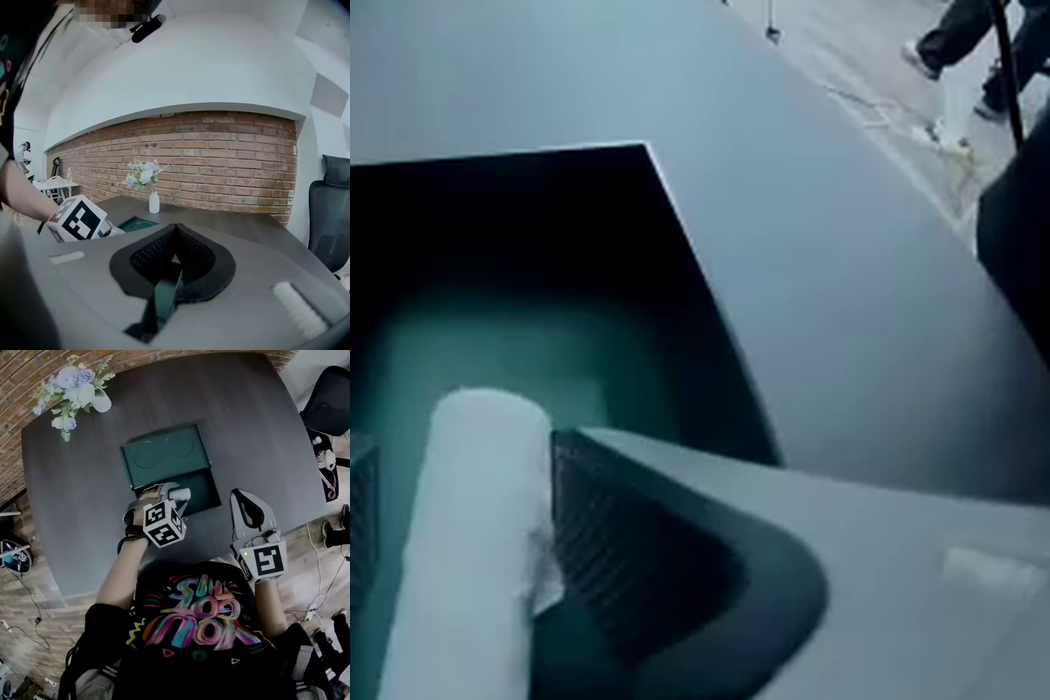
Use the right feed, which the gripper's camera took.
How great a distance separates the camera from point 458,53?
10.58 inches

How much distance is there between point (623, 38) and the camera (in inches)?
12.28

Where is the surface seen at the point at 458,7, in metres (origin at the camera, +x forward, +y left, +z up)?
(0.320, 0.204, 0.329)

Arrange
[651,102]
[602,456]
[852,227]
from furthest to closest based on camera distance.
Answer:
[651,102]
[852,227]
[602,456]

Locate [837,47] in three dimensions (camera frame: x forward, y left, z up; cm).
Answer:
(183.1, -68.9, 118.2)

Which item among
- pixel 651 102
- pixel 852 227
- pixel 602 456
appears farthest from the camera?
pixel 651 102

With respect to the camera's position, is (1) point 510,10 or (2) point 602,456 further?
(1) point 510,10

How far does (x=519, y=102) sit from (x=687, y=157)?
113 millimetres

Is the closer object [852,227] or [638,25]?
[852,227]

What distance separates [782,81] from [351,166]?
0.286 m

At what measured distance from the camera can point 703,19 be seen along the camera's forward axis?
348 mm

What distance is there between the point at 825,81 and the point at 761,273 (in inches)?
68.74

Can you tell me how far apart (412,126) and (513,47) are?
0.418 feet

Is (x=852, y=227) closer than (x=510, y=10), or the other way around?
(x=852, y=227)

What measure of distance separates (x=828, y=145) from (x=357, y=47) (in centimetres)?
38.4

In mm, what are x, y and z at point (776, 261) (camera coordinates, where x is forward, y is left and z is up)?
(210, -33, 36)

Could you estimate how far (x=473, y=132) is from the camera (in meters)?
0.220

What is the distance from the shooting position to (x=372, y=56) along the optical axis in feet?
0.825

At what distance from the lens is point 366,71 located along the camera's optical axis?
0.239m

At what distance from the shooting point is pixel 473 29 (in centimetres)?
29.6

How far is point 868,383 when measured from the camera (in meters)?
0.188

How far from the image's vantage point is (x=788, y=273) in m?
0.208
